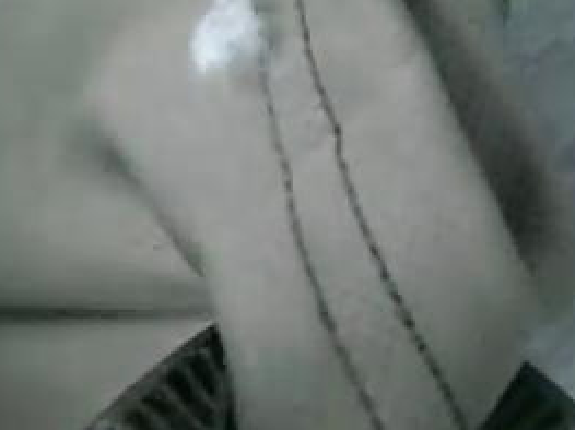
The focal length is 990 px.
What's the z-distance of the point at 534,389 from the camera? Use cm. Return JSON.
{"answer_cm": 11.1}
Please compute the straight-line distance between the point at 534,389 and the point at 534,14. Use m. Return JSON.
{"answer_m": 0.116}
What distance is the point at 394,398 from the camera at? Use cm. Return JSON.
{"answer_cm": 10.6}
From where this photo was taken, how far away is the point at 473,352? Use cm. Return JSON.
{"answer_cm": 10.5}
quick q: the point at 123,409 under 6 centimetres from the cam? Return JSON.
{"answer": false}
